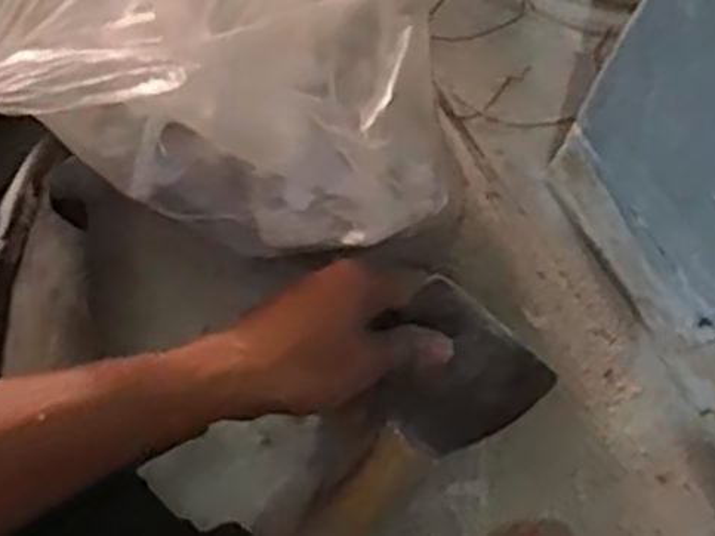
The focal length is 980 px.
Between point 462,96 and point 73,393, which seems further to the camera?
point 462,96

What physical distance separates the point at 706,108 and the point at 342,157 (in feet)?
0.541

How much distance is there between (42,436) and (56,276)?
5.49 inches

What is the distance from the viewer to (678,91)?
0.379m

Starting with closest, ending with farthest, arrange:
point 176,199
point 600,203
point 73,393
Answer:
point 73,393 < point 176,199 < point 600,203

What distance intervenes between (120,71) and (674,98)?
22.4 centimetres

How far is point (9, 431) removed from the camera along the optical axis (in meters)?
0.381

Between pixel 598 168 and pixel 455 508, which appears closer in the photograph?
pixel 598 168

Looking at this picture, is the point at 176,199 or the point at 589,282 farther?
the point at 589,282

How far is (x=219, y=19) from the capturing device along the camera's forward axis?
0.425 m

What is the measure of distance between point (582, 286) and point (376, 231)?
6.56 inches

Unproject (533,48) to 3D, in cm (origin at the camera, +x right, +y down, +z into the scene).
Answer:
(10.8, -13.5, 60.0)

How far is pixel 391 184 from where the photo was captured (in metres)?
0.465

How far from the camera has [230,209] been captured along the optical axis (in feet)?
1.543

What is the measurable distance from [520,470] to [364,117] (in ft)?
0.751

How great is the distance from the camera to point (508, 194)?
0.587 metres

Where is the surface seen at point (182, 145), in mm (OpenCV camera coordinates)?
(-83, -58, 469)

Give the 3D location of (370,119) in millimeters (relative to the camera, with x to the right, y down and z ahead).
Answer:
(6, -68, 446)

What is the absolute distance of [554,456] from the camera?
55.0 cm

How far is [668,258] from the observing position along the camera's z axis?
0.478m

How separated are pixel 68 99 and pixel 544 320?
29.3 centimetres

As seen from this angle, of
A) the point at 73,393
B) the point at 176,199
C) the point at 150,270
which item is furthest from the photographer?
the point at 150,270

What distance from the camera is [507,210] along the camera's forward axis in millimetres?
586
